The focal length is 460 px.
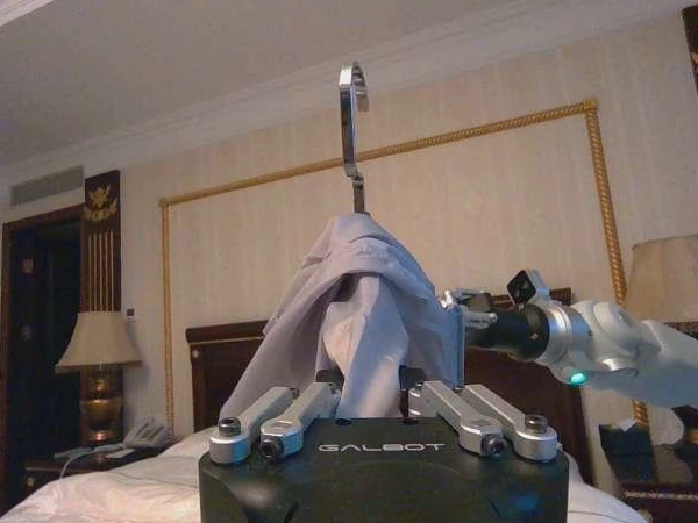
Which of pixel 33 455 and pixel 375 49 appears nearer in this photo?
pixel 375 49

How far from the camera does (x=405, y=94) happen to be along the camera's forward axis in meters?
2.319

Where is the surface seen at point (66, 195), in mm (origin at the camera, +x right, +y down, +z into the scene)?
(-1964, -458, 3156)

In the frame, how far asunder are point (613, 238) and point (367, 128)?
125.2cm

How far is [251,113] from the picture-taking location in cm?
264.0

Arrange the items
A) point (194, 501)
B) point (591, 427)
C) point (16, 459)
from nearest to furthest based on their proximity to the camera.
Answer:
1. point (194, 501)
2. point (591, 427)
3. point (16, 459)

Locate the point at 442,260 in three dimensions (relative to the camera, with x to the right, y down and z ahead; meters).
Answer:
(0.434, -0.002, 2.140)

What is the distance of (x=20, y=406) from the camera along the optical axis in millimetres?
3163

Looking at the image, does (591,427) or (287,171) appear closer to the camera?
(591,427)

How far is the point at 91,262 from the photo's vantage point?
2956mm

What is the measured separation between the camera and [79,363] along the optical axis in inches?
93.34

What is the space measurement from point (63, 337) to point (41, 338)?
166 millimetres

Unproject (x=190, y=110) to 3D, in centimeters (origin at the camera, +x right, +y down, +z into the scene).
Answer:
(-95.7, -90.7, 276.3)

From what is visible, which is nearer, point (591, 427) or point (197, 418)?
point (591, 427)

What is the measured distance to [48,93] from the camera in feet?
8.168

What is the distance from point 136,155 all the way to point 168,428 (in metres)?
1.717

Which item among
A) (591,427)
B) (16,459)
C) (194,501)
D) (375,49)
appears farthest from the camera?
(16,459)

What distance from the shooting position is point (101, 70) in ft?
7.632

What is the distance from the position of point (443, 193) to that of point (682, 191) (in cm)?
94.3

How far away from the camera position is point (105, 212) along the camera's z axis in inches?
116.64

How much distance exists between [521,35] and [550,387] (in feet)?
5.166

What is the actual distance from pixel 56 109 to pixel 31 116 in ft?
0.609

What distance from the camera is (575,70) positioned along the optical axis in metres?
2.034
